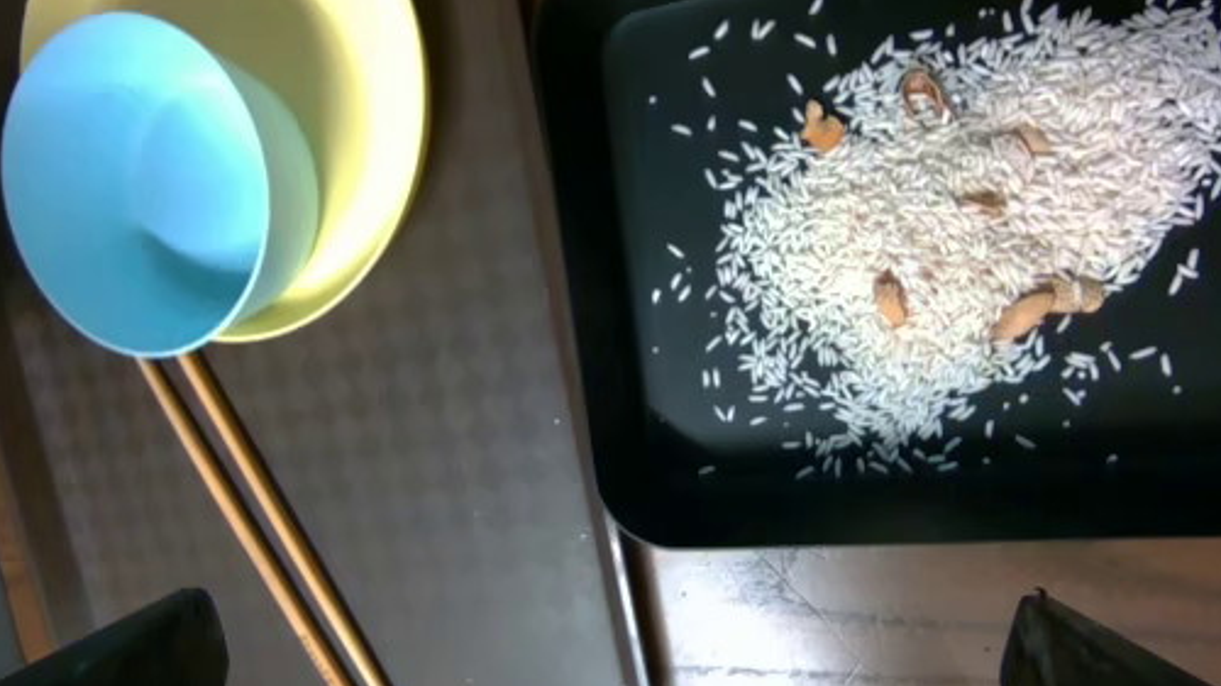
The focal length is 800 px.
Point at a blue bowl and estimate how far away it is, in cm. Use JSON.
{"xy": [157, 157], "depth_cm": 32.7}
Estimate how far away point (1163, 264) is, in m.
0.24
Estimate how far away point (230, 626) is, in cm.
37.1
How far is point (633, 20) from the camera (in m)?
0.27
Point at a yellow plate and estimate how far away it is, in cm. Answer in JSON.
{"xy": [294, 1], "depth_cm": 30.0}
